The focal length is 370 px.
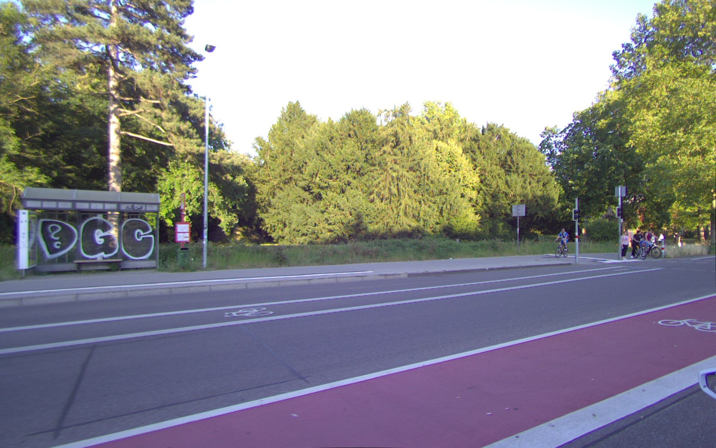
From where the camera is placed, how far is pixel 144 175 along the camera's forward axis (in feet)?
127

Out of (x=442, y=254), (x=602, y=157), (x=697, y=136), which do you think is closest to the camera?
(x=442, y=254)

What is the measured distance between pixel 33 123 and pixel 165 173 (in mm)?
10801

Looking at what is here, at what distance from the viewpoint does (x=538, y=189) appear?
1789 inches

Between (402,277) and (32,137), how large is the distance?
118 ft

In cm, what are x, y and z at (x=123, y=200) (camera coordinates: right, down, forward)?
(-880, -94, 1360)

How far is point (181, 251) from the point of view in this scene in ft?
46.2

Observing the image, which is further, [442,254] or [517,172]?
[517,172]

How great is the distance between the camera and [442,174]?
138 ft

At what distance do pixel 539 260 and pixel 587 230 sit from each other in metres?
29.6

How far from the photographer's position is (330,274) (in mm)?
12473

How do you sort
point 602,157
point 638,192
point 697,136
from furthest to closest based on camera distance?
point 638,192, point 602,157, point 697,136

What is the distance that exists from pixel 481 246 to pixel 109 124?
3186 cm

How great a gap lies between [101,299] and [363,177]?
1343 inches

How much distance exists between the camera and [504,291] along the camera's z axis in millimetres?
9565

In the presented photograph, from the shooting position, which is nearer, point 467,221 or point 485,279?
point 485,279

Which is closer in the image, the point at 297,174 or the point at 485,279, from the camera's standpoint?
the point at 485,279

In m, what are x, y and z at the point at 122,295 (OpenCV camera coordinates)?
(-5.94, 1.64, 9.15)

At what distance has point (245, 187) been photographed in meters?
49.3

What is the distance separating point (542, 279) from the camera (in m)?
11.9

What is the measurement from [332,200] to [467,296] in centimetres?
3022

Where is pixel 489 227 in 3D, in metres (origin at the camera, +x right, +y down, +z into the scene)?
(15.51, 0.11, 44.23)

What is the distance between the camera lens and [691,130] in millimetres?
30191
